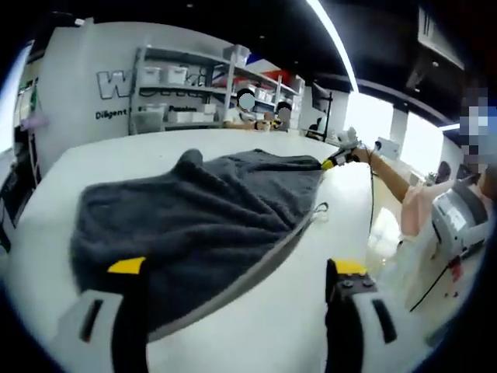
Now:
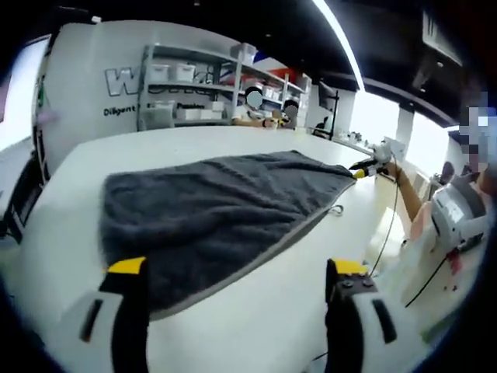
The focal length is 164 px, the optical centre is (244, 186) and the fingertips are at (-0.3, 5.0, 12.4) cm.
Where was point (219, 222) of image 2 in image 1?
[192, 244]
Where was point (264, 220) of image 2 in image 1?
[245, 238]
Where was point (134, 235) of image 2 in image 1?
[104, 257]
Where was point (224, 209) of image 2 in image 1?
[201, 228]
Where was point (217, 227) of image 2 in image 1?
[191, 250]
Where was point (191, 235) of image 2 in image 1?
[161, 259]
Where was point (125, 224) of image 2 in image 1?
[95, 244]
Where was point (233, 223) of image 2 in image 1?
[210, 244]
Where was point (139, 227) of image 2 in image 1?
[109, 247]
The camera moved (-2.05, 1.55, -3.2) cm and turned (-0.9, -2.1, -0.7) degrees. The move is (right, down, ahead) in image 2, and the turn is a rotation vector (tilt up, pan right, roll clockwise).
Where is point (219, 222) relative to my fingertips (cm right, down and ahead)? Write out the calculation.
Match in image 1: (192, 244)
Lens distortion: too large to triangulate
Estimated depth: about 20.9 cm
Right of the camera: about -3.3 cm
Down from the camera: about 4.7 cm
From the fingertips = (right, down, depth) - fingertips = (-3.3, 4.7, 20.9) - (-0.3, 5.0, 12.4) = (-3.0, -0.3, 8.5) cm
Is that point where the fingertips would close? no
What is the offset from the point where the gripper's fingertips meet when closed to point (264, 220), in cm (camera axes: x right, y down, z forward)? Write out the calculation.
Match in image 1: (245, 238)
Lens distortion: too large to triangulate
Estimated depth: about 23.4 cm
Right of the camera = (x - centre x) * depth / focal length = (264 - 244) * 23.4 / 164 = 2.9 cm
Down from the camera = (y - centre y) * depth / focal length = (220 - 186) * 23.4 / 164 = 4.9 cm
From the fingertips = (right, down, depth) - fingertips = (2.9, 4.9, 23.4) - (-0.3, 5.0, 12.4) = (3.2, -0.1, 11.0) cm
Is that point where the fingertips would close? no
